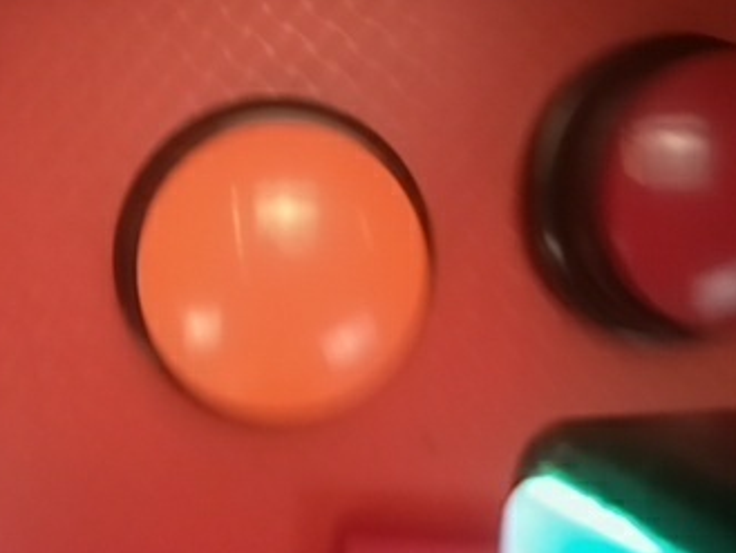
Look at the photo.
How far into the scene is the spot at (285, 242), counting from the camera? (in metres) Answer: 0.171 m
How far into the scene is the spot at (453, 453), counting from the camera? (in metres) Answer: 0.217 m
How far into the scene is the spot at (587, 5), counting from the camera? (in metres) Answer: 0.213 m
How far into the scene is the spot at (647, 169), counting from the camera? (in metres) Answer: 0.185 m
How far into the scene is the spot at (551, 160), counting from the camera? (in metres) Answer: 0.202 m
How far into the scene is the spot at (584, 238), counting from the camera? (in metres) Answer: 0.194 m
